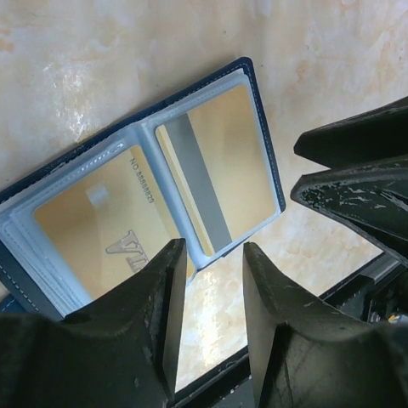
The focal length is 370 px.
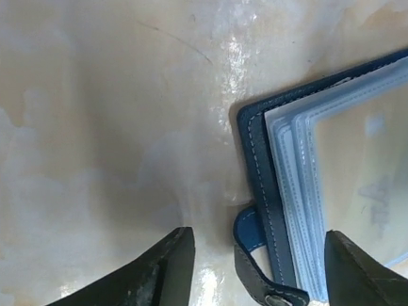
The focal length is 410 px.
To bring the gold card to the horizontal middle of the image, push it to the left.
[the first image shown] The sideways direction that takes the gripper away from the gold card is right.
